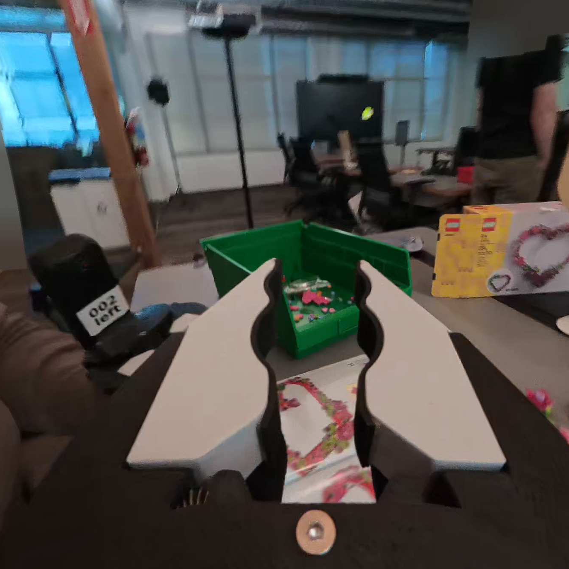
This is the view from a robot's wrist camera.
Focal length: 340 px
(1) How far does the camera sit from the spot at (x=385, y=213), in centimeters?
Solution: ~262.0 centimeters
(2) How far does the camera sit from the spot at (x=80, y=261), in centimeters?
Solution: ~27.3 centimeters
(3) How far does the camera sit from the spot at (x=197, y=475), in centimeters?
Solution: ~6.4 centimeters
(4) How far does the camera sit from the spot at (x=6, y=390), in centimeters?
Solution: ~37.4 centimeters
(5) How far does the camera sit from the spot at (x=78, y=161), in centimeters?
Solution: ~440.3 centimeters
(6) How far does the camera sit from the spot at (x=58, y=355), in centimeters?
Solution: ~39.6 centimeters
